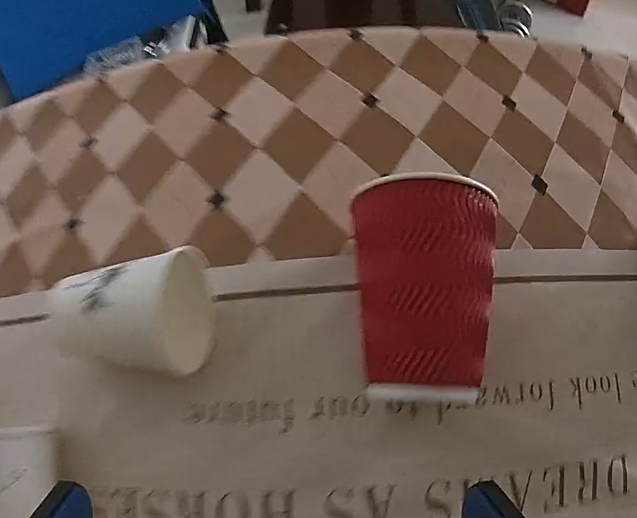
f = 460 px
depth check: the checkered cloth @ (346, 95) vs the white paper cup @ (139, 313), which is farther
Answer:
checkered cloth
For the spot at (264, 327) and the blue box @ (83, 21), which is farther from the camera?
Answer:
blue box @ (83, 21)
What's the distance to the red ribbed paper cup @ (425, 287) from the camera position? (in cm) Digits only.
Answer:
21.9
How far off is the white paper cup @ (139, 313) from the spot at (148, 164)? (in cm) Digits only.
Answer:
16.6
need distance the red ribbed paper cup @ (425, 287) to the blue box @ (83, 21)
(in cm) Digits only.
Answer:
90.9
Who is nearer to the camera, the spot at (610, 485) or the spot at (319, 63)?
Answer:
spot at (610, 485)
